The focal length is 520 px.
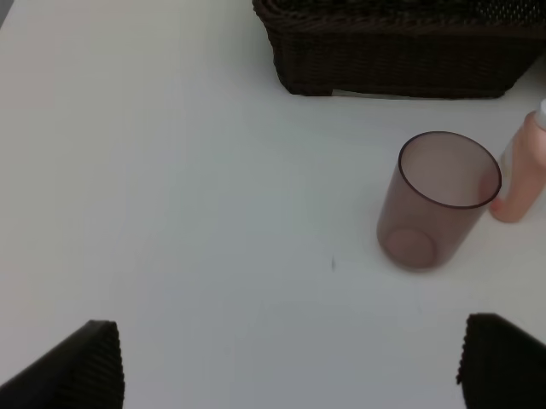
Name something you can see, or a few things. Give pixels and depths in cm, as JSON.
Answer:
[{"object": "pink bottle", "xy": [522, 179], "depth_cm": 43.4}, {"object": "cup", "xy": [435, 205], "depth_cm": 35.6}]

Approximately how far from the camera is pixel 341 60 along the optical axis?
0.51 metres

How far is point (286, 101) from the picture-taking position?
0.56 meters

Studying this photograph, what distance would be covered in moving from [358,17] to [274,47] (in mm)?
91

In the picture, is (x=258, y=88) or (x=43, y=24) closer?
(x=258, y=88)

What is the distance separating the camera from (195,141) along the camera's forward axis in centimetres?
51.8

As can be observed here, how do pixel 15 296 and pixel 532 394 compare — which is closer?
pixel 532 394

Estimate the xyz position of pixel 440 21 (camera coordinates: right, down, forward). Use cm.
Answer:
(14.9, -15.8, 46.1)

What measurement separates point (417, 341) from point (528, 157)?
6.73 inches

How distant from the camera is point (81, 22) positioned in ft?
2.06

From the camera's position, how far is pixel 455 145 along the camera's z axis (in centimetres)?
38.8

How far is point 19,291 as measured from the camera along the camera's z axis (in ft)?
1.34

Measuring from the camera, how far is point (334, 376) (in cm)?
37.8

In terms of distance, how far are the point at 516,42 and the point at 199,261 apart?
1.142ft

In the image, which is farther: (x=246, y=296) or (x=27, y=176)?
(x=27, y=176)

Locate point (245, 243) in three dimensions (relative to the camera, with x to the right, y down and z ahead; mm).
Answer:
(-23, 37, 445)

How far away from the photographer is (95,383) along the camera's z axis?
102 millimetres

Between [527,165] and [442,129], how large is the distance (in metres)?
0.13
